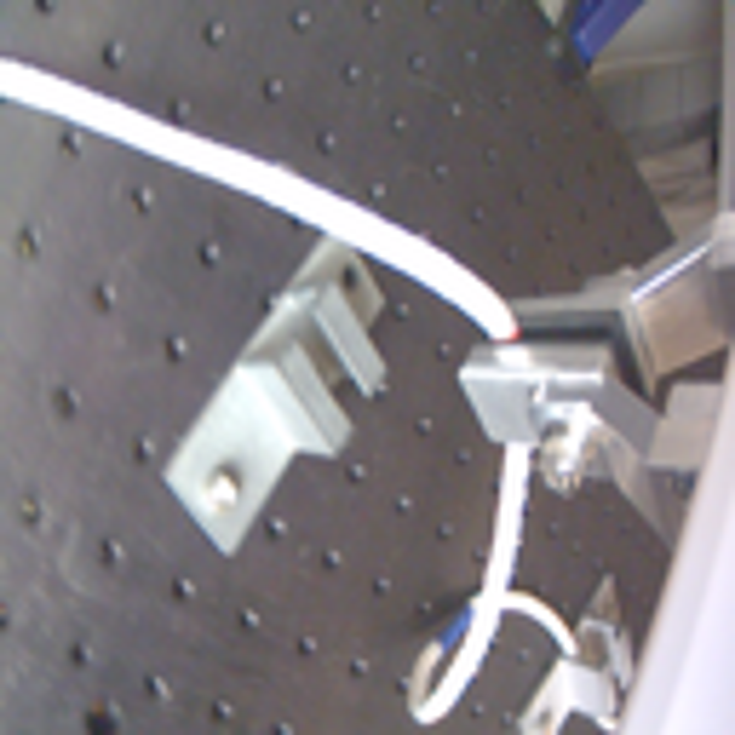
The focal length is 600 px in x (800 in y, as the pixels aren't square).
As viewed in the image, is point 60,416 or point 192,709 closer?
point 60,416

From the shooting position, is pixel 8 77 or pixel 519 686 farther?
pixel 519 686

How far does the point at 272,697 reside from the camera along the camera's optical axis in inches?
7.67

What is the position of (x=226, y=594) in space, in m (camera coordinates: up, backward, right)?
(-0.055, -0.186, -0.044)

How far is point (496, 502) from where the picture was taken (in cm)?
26.4

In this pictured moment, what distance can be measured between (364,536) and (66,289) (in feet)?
0.404

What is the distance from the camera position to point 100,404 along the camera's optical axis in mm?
163

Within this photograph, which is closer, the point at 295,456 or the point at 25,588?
the point at 25,588

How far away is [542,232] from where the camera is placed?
0.288 m

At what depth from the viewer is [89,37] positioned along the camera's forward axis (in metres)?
0.159

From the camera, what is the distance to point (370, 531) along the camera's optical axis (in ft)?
0.726

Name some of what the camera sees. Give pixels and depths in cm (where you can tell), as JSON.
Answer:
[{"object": "cable", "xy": [318, 215]}, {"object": "clip-shaped fixture", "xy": [272, 427], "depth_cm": 19.4}]

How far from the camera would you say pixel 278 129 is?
0.654 feet

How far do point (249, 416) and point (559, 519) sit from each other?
0.181 meters

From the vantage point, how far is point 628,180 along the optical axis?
34.8cm

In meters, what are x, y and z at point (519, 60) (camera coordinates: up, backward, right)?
(0.115, -0.282, 0.079)

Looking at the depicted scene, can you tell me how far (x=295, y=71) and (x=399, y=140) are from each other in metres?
0.049

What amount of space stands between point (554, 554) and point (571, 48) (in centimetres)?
20.5
